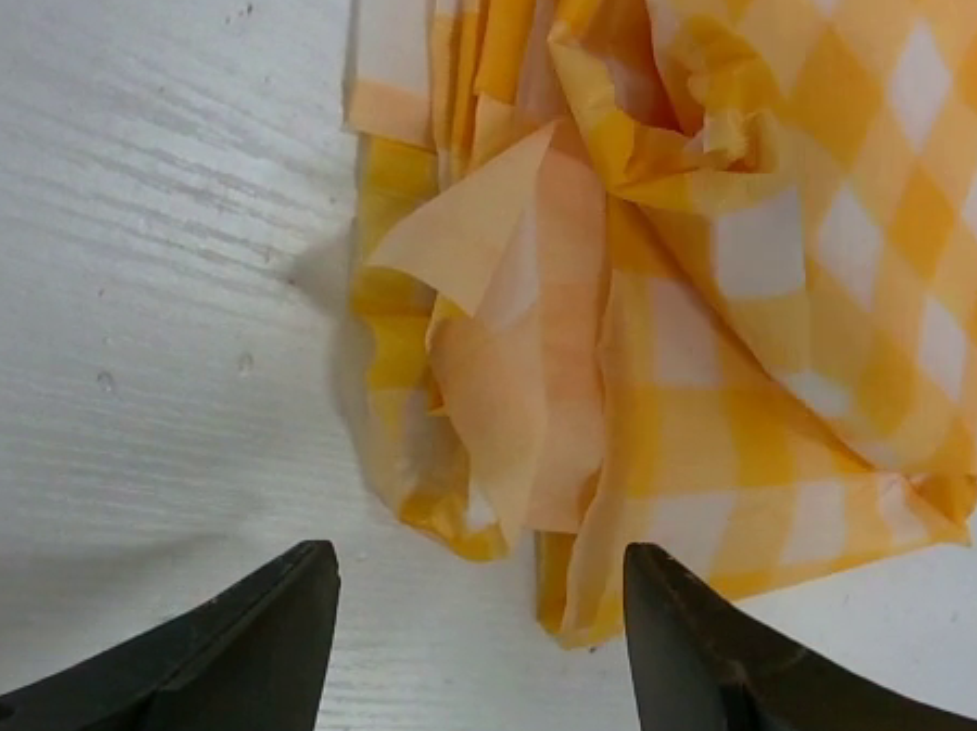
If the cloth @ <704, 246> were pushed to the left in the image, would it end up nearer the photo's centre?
yes
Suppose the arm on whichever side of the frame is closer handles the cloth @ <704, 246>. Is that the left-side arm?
no
